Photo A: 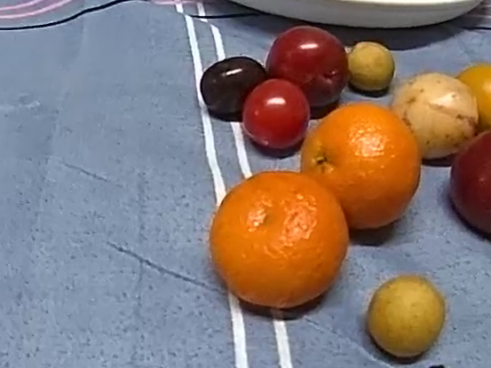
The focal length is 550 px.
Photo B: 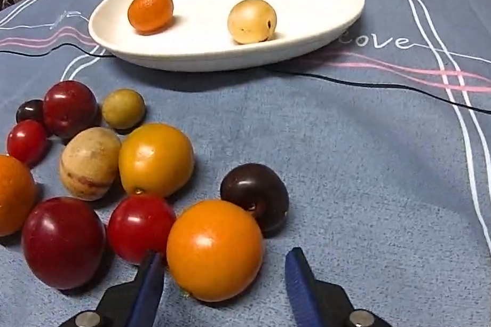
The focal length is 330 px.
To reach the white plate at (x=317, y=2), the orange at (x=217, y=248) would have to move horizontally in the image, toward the right.
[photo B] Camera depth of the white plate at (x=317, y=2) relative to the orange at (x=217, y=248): farther.
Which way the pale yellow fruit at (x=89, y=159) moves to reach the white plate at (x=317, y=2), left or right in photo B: right.
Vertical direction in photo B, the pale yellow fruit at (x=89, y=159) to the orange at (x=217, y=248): down.
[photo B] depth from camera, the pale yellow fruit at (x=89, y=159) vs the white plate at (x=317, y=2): closer
